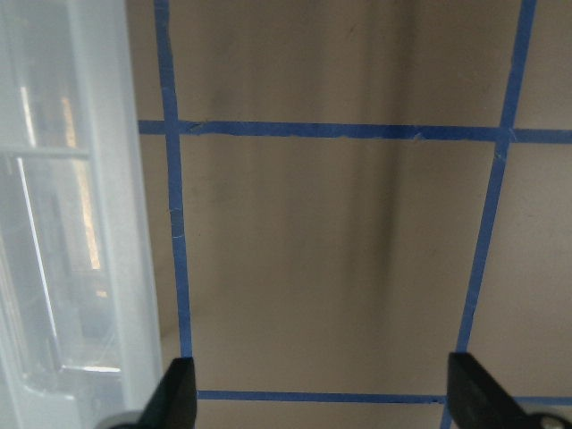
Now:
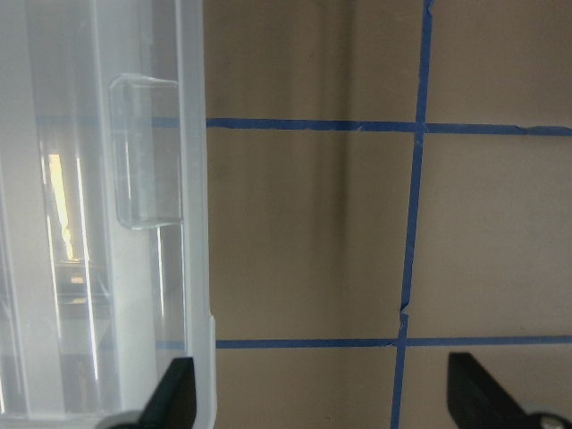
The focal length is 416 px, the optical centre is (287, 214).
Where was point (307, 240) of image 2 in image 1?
[336, 281]
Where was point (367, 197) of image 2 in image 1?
[421, 227]
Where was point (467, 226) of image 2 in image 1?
[555, 267]
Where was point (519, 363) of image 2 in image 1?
out of view
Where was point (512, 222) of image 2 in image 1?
out of view
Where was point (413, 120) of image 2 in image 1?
[496, 124]
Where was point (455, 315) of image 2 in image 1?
[523, 372]
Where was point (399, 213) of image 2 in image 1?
[463, 249]
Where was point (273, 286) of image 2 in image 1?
[292, 333]
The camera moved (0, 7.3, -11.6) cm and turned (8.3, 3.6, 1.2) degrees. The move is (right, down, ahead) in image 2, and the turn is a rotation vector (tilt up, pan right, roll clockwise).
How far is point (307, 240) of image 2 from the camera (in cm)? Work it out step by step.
Same point in image 1: (336, 281)
Lens distortion: small
With the camera's turn undone = (336, 281) rotated by (-8.3, -3.6, -1.2) degrees = (313, 343)
Disparity in y = 343 - 240 = 103 px
Pixels from centre = 343 - 214 = 129 px
Depth = (focal length × move down - pixels from centre × move ahead) / disparity = (416 × 7.3 - 129 × (-11.6)) / 103 = (3036.8 - (-1496.4)) / 103 = 4533.2 / 103 = 44.0 cm
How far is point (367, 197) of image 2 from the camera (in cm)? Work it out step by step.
Same point in image 1: (421, 227)
Lens distortion: small
With the camera's turn undone = (421, 227) rotated by (-8.3, -3.6, -1.2) degrees = (395, 285)
Disparity in y = 285 - 197 = 88 px
Pixels from centre = 285 - 214 = 71 px
Depth = (focal length × move down - pixels from centre × move ahead) / disparity = (416 × 7.3 - 71 × (-11.6)) / 88 = (3036.8 - (-823.6)) / 88 = 3860.4 / 88 = 43.9 cm
